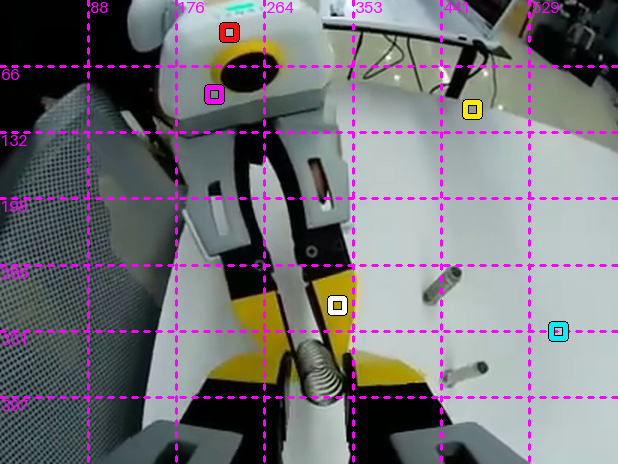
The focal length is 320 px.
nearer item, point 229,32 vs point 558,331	Point 229,32.
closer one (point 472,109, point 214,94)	Point 214,94.
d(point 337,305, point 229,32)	4.7 inches.
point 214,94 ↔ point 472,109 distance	20.7 inches.
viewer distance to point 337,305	5.6 inches.
